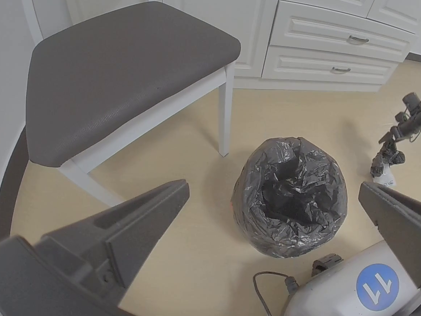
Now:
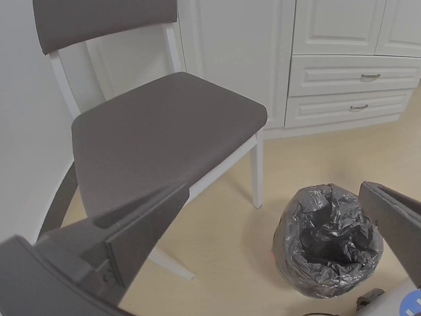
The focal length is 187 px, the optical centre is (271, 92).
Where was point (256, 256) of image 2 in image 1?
[216, 205]
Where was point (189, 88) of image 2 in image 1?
[160, 16]
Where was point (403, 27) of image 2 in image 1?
out of view
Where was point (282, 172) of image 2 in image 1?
[253, 123]
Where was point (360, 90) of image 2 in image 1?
[345, 51]
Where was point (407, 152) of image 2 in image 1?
[380, 124]
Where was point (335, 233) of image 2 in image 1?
[298, 189]
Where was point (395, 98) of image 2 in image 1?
[378, 69]
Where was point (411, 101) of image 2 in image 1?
[393, 77]
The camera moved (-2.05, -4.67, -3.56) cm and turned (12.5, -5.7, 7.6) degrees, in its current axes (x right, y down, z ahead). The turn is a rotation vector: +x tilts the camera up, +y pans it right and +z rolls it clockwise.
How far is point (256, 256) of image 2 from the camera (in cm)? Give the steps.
Match in image 1: (216, 205)
Lens distortion: too large to triangulate
Estimated depth ≈ 46.6 cm
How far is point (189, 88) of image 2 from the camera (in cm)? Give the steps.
Match in image 1: (160, 16)
Lens distortion: too large to triangulate
Estimated depth ≈ 47.3 cm
